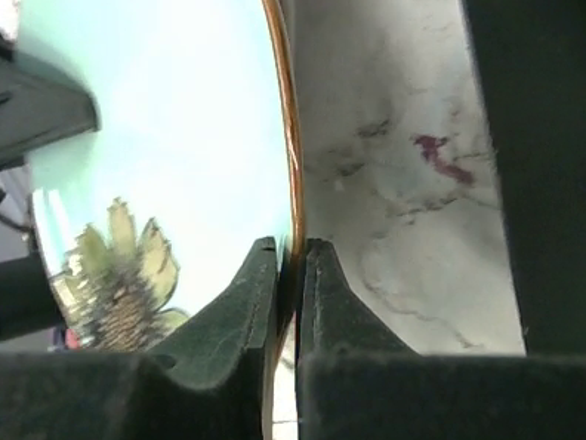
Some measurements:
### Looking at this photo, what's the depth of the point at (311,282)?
~114 mm

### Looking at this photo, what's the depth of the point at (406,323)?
~210 mm

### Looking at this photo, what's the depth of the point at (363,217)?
~216 mm

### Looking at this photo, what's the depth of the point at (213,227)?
~194 mm

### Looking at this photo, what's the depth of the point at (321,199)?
~232 mm

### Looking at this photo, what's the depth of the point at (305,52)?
~223 mm

